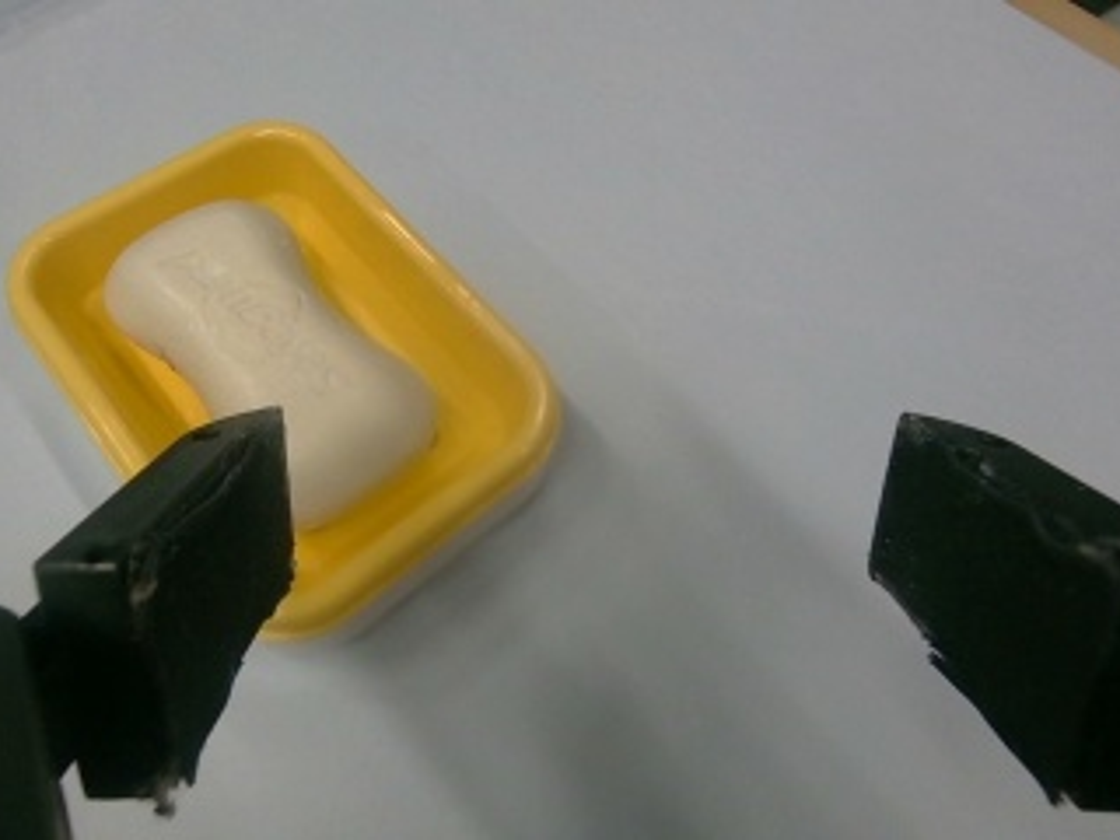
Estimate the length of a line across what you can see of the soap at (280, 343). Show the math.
True size ≈ 3.7 cm
Edges: (210, 407), (327, 302)
Size in the image = √((327 − 210)² + (407 − 302)²) = 157 px
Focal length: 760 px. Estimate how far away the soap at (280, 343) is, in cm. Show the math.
Depth = focal length × true size ÷ size in the image = 760 × 3.7 ÷ 157 = 17.9 cm
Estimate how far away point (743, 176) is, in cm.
26.7
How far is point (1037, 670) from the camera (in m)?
0.07
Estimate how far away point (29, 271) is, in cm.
19.0
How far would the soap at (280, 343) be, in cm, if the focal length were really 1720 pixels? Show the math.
Depth = focal length × true size ÷ size in the image = 1720 × 3.7 ÷ 157 = 40.5 cm
